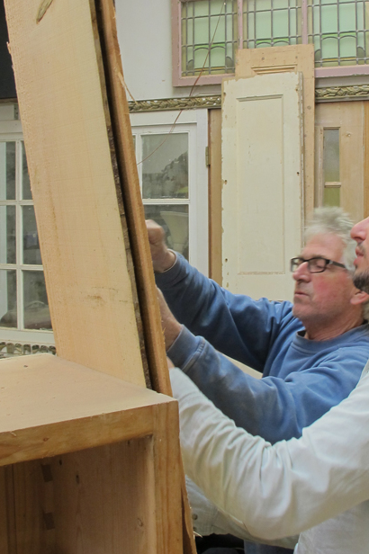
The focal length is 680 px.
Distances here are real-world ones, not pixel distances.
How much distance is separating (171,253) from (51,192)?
84cm

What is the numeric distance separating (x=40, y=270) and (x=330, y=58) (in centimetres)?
195

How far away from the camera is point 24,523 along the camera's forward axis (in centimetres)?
91

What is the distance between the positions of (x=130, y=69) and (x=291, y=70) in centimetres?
87

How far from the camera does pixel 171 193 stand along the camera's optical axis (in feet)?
11.3

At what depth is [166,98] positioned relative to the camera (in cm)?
340

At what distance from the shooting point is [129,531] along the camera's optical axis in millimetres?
683

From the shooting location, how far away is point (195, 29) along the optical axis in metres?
3.32

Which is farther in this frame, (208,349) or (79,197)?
(208,349)

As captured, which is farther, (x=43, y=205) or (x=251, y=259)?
(x=251, y=259)

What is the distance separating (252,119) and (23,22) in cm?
250

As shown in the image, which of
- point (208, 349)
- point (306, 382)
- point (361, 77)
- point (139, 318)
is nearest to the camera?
point (139, 318)

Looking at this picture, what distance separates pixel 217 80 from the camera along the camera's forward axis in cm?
328

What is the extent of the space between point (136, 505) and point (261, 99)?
2.74 meters

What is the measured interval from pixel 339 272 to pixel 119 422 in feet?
4.02

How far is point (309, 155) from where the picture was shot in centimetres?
312

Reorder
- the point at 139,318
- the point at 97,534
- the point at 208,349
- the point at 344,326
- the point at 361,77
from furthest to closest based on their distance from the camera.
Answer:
the point at 361,77, the point at 344,326, the point at 208,349, the point at 97,534, the point at 139,318

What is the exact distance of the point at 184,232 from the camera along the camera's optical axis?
342cm

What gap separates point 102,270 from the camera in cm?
70

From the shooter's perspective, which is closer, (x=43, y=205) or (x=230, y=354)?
(x=43, y=205)

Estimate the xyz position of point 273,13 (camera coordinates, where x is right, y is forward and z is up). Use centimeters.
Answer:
(43, 319, 128)

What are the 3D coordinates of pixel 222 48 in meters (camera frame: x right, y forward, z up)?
(0.19, 3.29, 1.14)

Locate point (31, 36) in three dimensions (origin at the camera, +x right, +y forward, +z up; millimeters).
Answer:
(-177, 766, 277)
